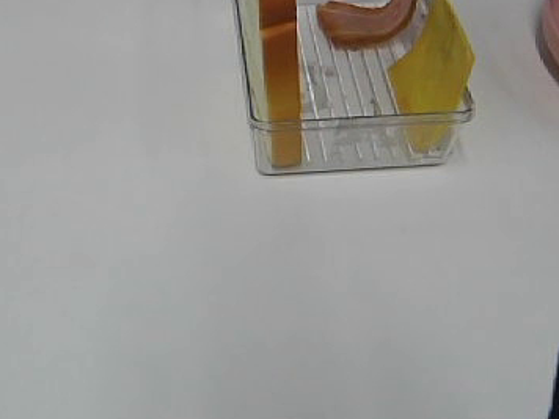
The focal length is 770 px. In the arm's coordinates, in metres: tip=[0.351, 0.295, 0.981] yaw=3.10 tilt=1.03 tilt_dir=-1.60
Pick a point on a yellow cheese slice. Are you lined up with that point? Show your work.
Yellow cheese slice: at (429, 76)
Where the gripper would land, going straight down: below the picture
Gap right in the picture ≈ 0.123 m
Gap up in the picture ≈ 0.319 m
Picture right, in the arm's axes = (cos(yaw), sin(yaw)) = (cos(3.10), sin(3.10)) = (-0.999, 0.042)
Picture up, in the arm's axes = (-sin(yaw), cos(yaw)) = (-0.042, -0.999)
Move = gap right × picture right + gap up × picture up = 0.123 × (-0.999, 0.042) + 0.319 × (-0.042, -0.999) = (-0.136, -0.314) m
New position = tip + move = (0.351, 0.295) + (-0.136, -0.314) = (0.215, -0.019) m
Distance to move = √((-0.136)² + (-0.314)²) = 0.342 m
Lined up (within 0.02 m)? 0.342 ≥ 0.02, so no
